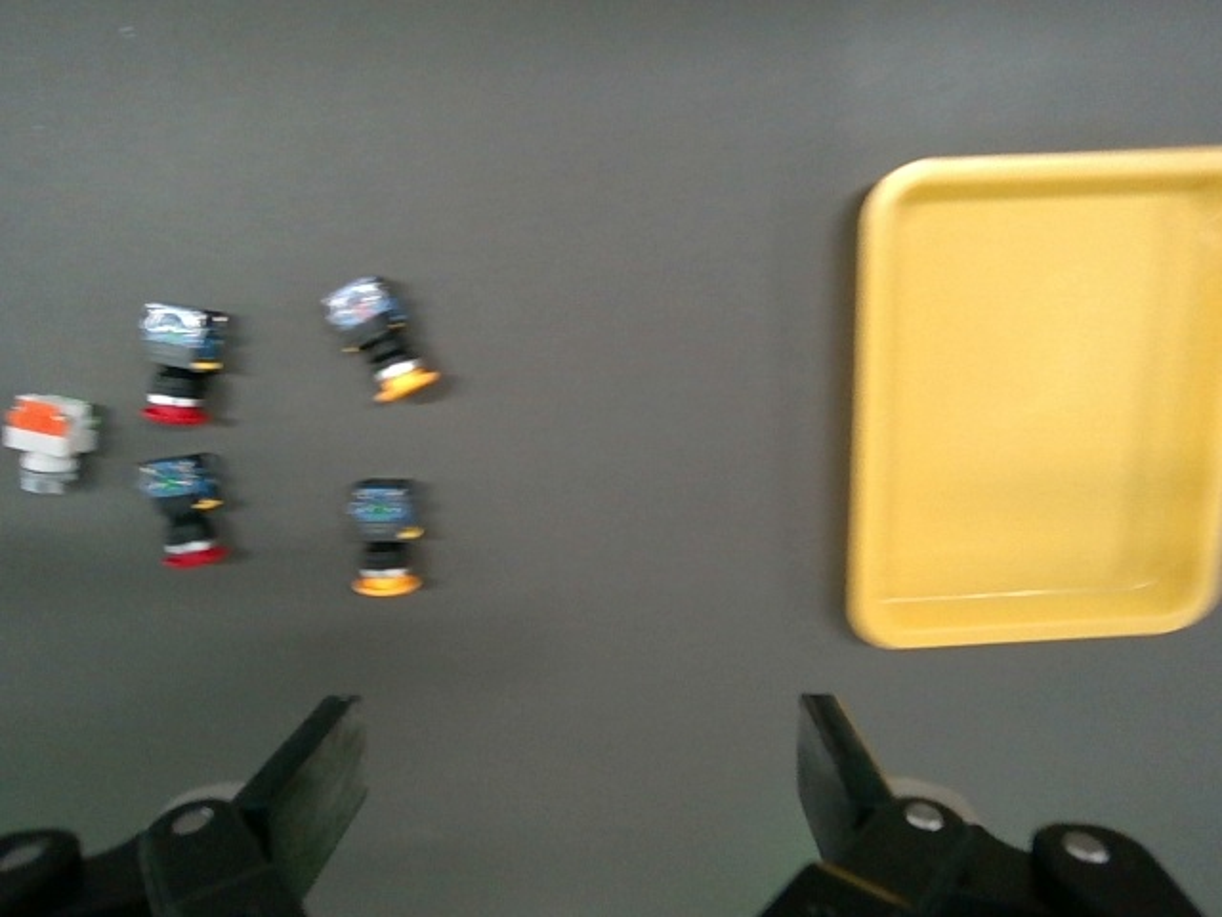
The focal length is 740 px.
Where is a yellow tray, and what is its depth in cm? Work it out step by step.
Pixel: (1037, 409)
Endpoints: (1034, 155), (1034, 639)
Span in pixels = 639 - 155 = 484 px
Physical span: about 33.4 cm
Distance = focal length * physical span / span in pixels = 740 * 33.4 / 484 = 51.1 cm
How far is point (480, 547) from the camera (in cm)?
53.8
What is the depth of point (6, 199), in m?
0.48
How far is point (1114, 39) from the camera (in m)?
0.47
